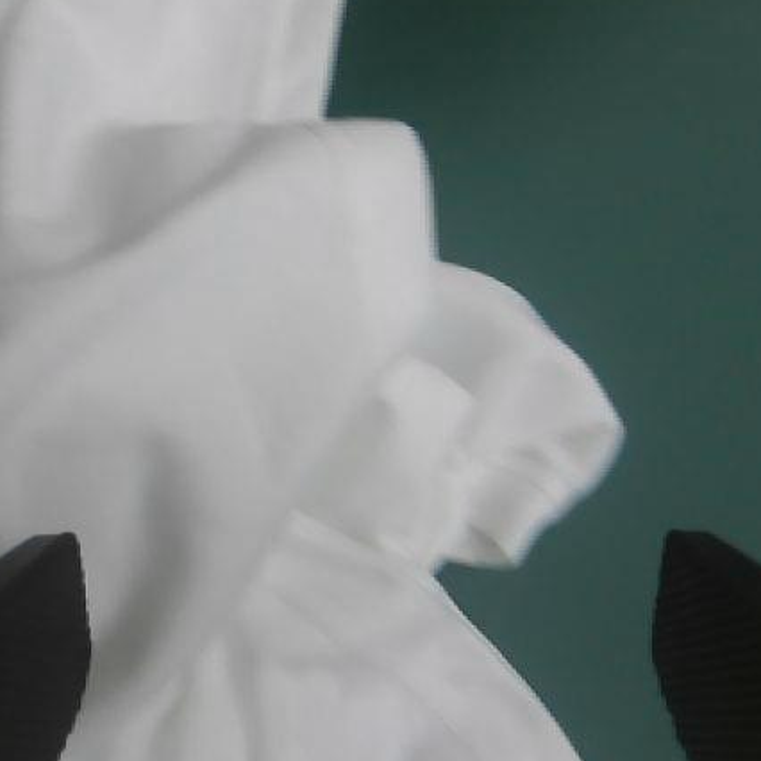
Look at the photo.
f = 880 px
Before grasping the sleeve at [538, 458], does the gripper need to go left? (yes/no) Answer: No.
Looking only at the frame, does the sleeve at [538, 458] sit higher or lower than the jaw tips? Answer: Higher.
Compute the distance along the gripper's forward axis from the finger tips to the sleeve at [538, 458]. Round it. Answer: 4 in.
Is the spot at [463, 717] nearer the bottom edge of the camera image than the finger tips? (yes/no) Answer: Yes.
